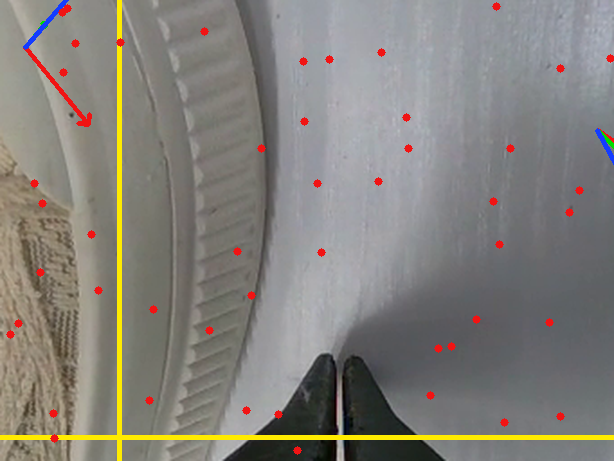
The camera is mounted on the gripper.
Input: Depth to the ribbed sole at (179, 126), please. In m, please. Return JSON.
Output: {"value_m": 0.123}
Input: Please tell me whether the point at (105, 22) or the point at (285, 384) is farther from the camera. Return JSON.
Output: {"value": "point at (285, 384)"}
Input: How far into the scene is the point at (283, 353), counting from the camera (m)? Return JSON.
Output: {"value_m": 0.155}
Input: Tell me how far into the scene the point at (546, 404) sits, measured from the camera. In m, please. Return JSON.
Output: {"value_m": 0.127}
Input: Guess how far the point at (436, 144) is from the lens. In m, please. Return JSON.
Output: {"value_m": 0.125}
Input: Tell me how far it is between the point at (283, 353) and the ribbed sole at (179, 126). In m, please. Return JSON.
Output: {"value_m": 0.057}
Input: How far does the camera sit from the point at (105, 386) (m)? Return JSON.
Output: {"value_m": 0.127}
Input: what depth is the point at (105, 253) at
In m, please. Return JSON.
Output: {"value_m": 0.117}
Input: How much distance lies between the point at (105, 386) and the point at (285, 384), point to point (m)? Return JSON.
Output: {"value_m": 0.044}
